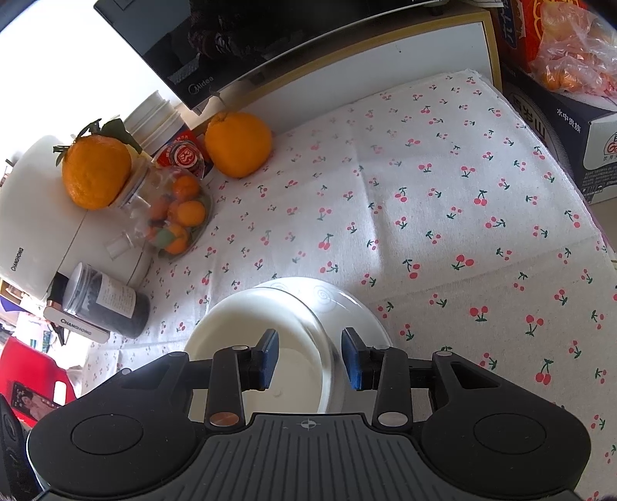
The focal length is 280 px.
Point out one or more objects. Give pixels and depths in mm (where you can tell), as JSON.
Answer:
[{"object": "dark jar", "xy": [104, 303], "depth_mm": 303}, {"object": "white appliance", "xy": [42, 231]}, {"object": "plate", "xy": [347, 305], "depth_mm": 160}]

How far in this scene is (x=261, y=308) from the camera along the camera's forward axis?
6.27 inches

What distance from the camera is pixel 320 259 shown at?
0.266 metres

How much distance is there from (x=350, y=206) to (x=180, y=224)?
0.754ft

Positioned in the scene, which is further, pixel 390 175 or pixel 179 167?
pixel 179 167

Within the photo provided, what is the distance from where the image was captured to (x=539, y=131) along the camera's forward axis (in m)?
0.410

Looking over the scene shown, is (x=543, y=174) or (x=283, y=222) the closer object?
(x=543, y=174)

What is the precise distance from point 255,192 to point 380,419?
34.0 cm

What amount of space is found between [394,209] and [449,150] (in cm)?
9.3

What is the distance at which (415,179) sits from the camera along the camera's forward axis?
25.7 cm

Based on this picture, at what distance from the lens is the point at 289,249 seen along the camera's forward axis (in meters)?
0.290

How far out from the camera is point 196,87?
1.018 feet

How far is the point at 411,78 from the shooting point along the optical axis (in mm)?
343

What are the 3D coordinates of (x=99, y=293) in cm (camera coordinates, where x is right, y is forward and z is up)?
(-27.0, 29.8, -3.5)

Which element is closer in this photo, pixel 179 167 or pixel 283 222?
pixel 283 222

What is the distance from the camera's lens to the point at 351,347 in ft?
0.350

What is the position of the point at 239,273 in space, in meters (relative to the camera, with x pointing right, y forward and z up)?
(-0.077, 0.309, -0.007)

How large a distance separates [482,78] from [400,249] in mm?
278
